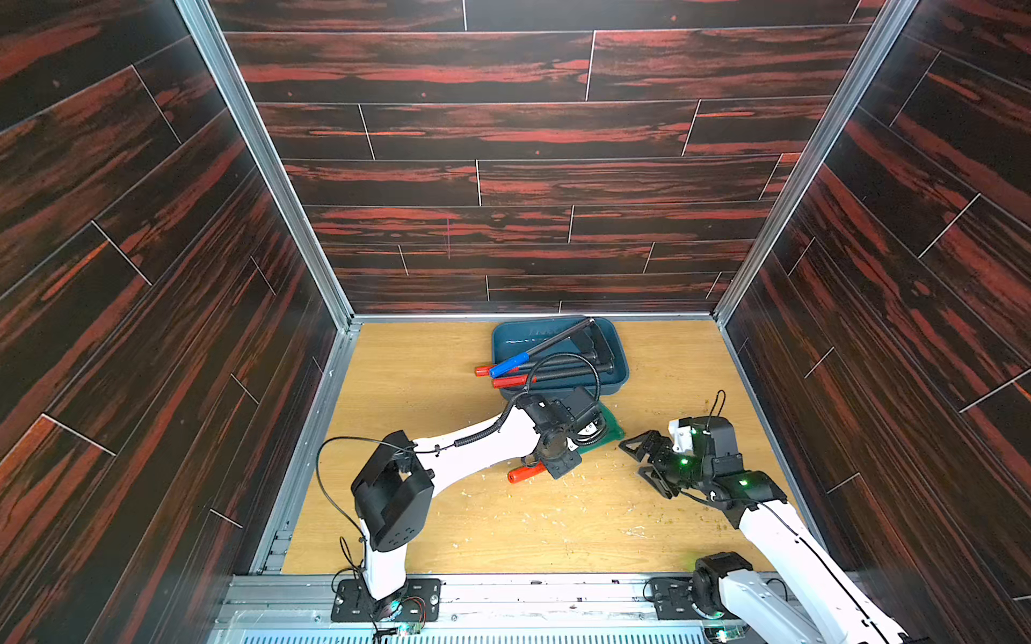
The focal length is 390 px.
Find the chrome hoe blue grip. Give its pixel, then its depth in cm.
(512, 364), 97.8 cm
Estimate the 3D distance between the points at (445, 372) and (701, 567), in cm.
74.0
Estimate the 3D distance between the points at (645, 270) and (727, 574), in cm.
77.5
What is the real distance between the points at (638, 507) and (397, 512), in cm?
59.8
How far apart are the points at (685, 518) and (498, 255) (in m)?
0.786
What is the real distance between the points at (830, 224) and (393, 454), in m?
0.974
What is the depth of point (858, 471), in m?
0.766
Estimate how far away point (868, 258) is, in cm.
73.9
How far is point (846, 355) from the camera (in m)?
0.786
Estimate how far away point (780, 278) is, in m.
0.978
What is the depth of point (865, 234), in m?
0.744
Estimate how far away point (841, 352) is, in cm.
80.2
